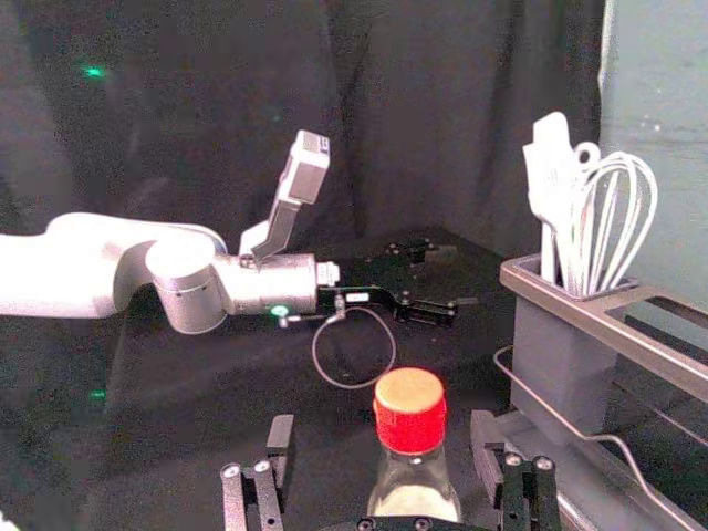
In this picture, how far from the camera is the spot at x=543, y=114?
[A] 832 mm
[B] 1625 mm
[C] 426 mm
[A] 832 mm
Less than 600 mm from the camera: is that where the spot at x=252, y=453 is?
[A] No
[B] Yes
[B] Yes
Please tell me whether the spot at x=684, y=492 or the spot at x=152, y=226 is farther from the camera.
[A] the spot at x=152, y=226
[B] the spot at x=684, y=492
[A] the spot at x=152, y=226
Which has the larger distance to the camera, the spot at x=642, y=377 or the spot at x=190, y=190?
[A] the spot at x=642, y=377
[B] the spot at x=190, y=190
[B] the spot at x=190, y=190
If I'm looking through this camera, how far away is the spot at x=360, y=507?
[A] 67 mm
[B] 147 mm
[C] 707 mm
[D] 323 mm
[D] 323 mm
